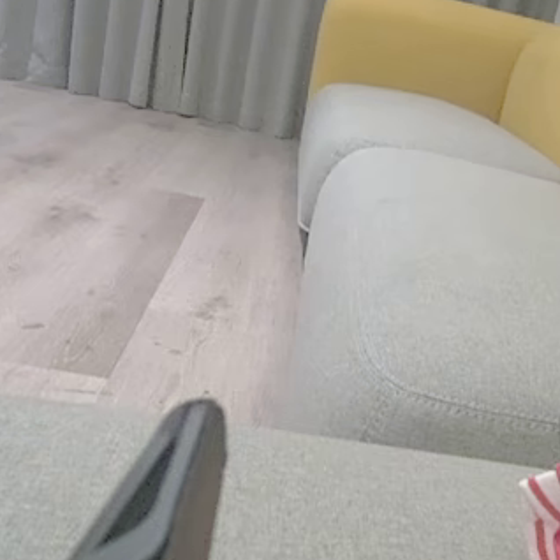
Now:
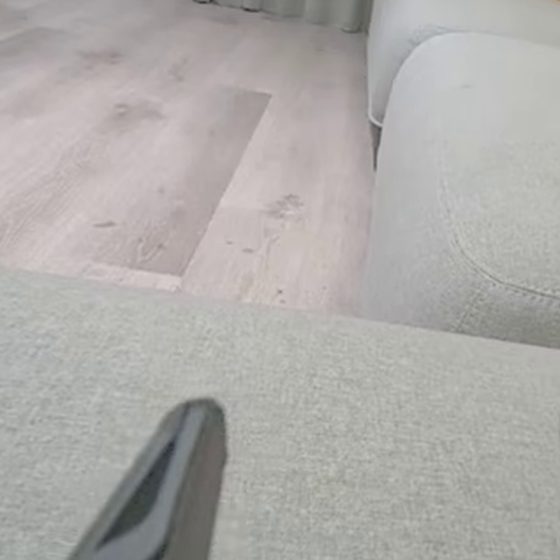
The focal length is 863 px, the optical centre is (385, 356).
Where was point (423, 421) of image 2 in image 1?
[308, 527]
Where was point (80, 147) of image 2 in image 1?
[11, 249]
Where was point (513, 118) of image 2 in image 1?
[423, 233]
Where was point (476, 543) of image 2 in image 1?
out of view
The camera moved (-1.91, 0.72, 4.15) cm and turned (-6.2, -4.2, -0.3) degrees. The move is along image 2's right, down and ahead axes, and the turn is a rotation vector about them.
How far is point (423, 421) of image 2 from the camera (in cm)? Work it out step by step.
Match in image 1: (308, 527)
Lens distortion: small
Corrected for the turn = (308, 527) rotated by (6.2, 4.2, 0.3) degrees = (372, 431)
Disparity in x = 372 - 423 = -51 px
Pixels from centre = 372 - 385 = -13 px
Depth = (focal length · move right - pixels from centre · move ahead) / disparity = (863 · (-1.91) - (-13) · 4.15) / (-51) = (-1648.33 - (-53.95)) / (-51) = -1594.38 / (-51) = 31.3 cm
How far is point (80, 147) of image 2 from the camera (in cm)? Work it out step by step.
Match in image 1: (11, 249)
Lens distortion: small
Corrected for the turn = (11, 249) rotated by (6.2, 4.2, 0.3) degrees = (78, 155)
Disparity in y = 155 - 147 = 8 px, too small to triangulate
Depth by eye ≈ 163.3 cm
